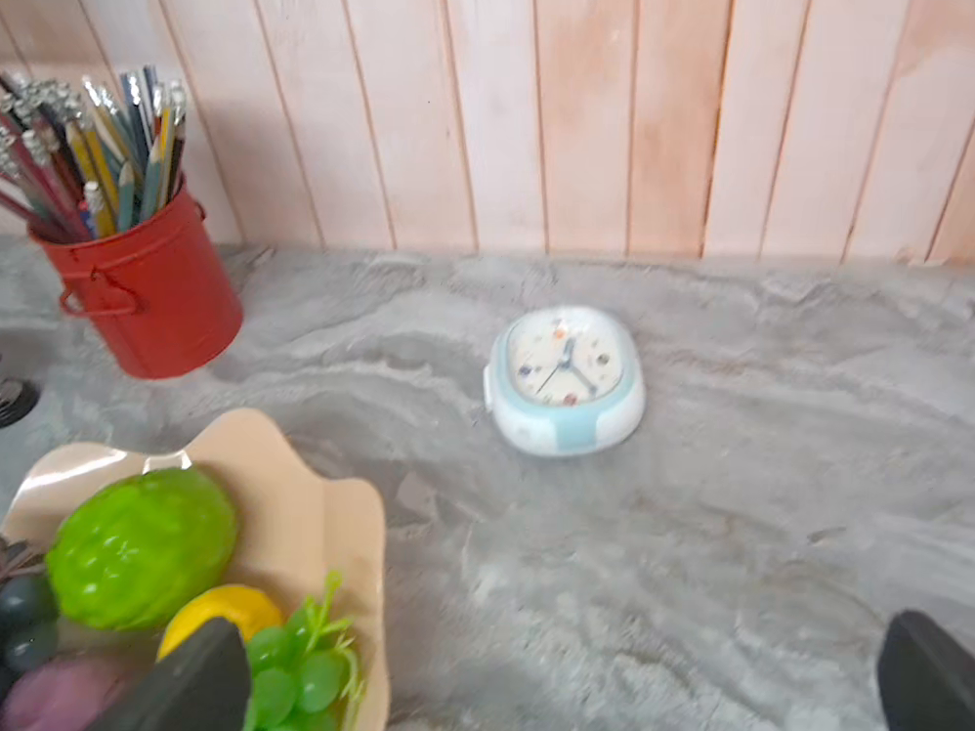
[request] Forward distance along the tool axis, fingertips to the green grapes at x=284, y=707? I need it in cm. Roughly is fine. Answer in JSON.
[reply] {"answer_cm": 9}
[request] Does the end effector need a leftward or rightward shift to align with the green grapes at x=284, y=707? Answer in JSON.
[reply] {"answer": "left"}
